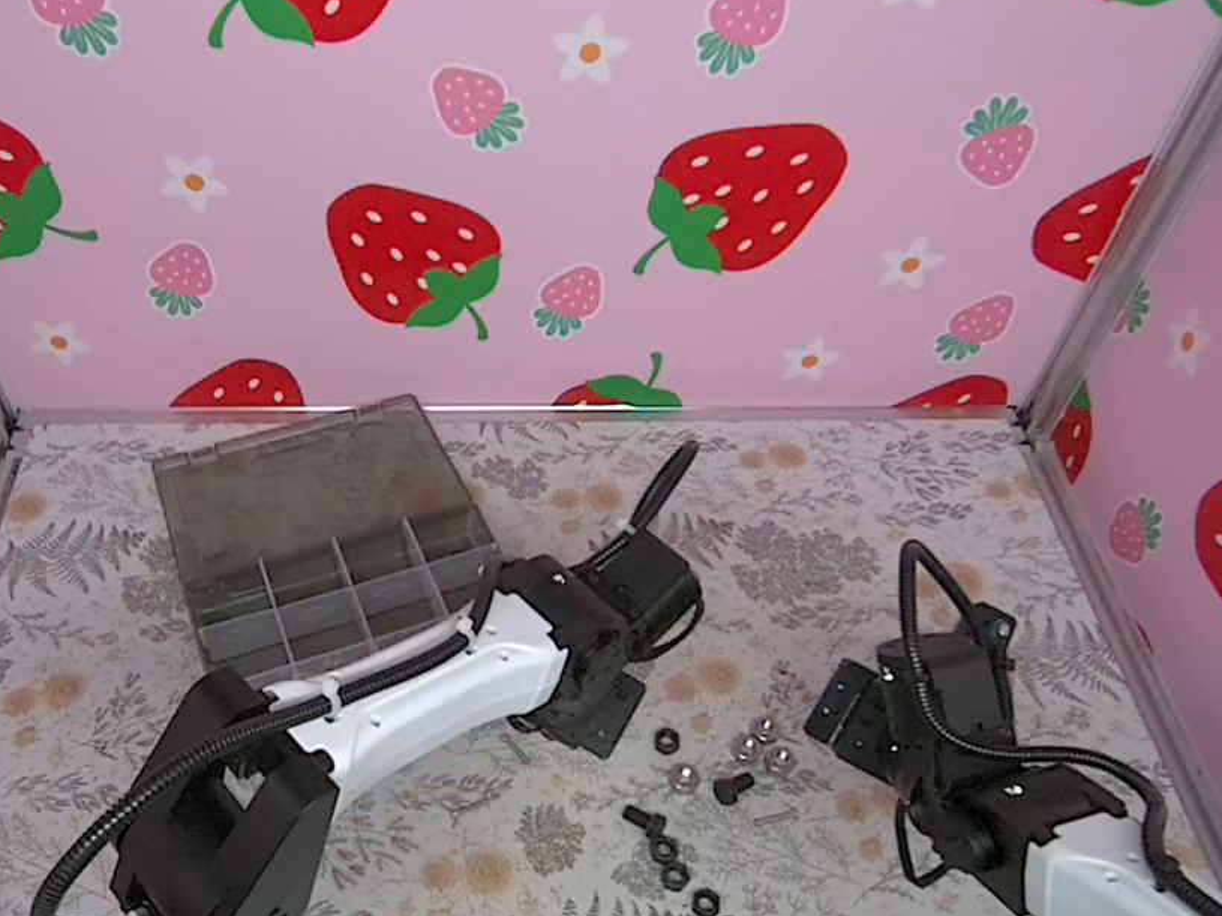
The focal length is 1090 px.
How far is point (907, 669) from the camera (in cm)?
68.1
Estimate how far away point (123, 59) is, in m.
0.95
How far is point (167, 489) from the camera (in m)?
1.16
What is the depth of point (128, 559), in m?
1.11
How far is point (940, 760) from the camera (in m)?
0.66
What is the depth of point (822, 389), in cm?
125.1
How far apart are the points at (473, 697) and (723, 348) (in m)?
0.73
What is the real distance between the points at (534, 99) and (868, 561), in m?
0.56
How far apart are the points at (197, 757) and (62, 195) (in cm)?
73.6
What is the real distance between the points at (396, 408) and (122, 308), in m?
0.31
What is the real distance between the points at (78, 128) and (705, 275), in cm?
62.6
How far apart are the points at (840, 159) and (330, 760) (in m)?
0.81
